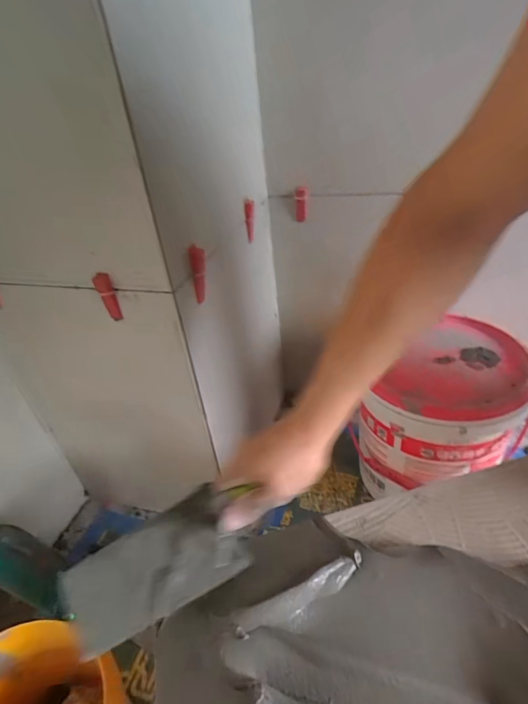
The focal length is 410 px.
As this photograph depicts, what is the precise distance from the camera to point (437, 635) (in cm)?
38.3

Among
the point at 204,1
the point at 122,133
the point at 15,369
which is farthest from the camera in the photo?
the point at 15,369

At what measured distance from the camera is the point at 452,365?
770 millimetres

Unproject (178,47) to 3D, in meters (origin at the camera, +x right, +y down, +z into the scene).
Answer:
(-0.088, -0.312, 0.420)

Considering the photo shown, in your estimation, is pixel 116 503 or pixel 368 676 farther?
pixel 116 503

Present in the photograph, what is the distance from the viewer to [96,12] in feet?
1.23

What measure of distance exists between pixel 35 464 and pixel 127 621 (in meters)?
0.52

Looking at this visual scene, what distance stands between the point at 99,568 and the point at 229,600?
5.46 inches

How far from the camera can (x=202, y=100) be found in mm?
537

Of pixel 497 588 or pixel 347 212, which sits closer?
pixel 497 588

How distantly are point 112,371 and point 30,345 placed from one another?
14.9 cm

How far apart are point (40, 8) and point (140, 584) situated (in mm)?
546

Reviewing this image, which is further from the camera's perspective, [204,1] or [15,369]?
[15,369]

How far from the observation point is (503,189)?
27.9 centimetres

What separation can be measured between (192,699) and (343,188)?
0.82 metres

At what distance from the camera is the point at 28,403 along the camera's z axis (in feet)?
2.62

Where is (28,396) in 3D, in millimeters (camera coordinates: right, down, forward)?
(-455, 85, 790)

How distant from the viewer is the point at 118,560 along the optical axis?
430 mm

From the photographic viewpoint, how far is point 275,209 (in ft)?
2.88

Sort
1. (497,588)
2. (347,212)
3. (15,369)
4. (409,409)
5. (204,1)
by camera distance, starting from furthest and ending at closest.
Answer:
(347,212), (15,369), (409,409), (497,588), (204,1)

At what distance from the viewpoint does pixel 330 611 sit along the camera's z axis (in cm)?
40.9

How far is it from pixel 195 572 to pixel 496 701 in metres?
0.29

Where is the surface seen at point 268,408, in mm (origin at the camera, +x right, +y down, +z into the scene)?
(13, 158, 1148)
